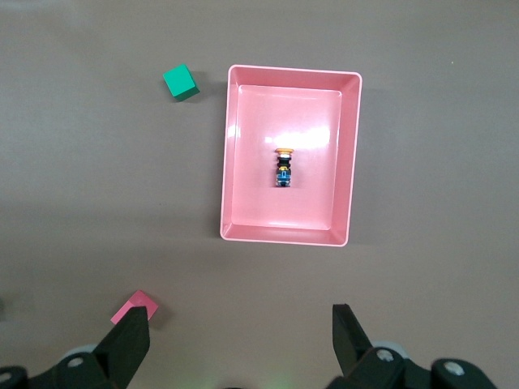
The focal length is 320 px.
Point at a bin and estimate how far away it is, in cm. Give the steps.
Location: (349, 162)
Edges: (285, 243), (295, 69)
Size in pixels = √((295 - 285)² + (243 - 69)²) = 174 px
True size ≈ 32.8 cm
Distance from the camera = focal length × true size / size in pixels = 320 × 32.8 / 174 = 60.3 cm
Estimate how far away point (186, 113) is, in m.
0.67
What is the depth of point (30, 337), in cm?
72.3
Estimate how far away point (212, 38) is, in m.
0.65
